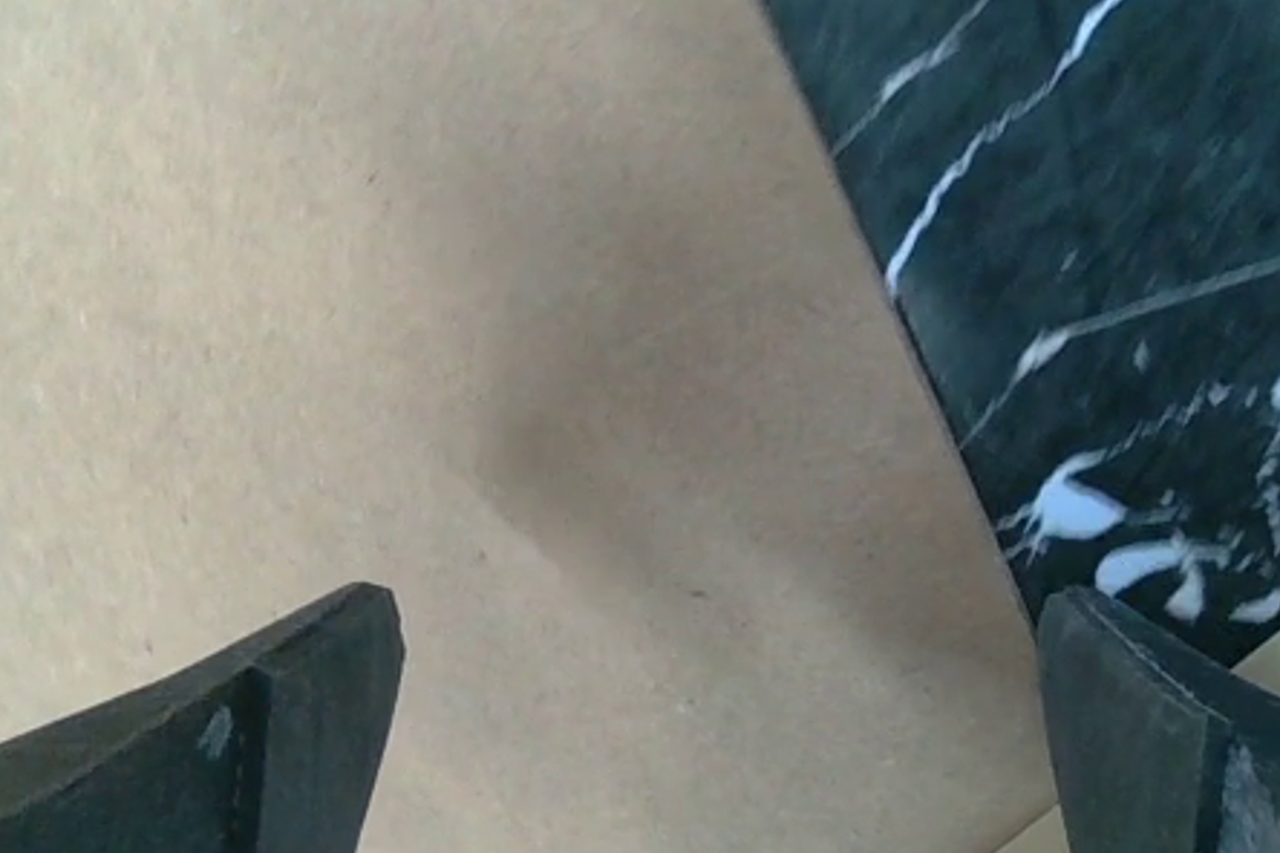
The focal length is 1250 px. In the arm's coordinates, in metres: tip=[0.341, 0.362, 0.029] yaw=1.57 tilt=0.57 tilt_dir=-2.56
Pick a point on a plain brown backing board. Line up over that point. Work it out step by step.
Plain brown backing board: pixel (203, 226)
Where the gripper would land: (750, 559)
Gap right in the image ≈ -0.076 m
Gap up in the image ≈ 0.039 m
Image right, in the arm's axes = (cos(yaw), sin(yaw)) = (cos(1.57), sin(1.57)) = (0.001, 1.000)
Image up, in the arm's axes = (-sin(yaw), cos(yaw)) = (-1.000, 0.001)
Move = gap right * image right + gap up * image up = -0.076 * (0.001, 1.000) + 0.039 * (-1.000, 0.001) = (-0.039, -0.076) m
New position = tip + move = (0.341, 0.362) + (-0.039, -0.076) = (0.302, 0.286) m
Length of the move = sqrt((-0.039)^2 + (-0.076)^2) = 0.085 m
Lined up already (within 0.02 m)? 0.085 >= 0.02, so no
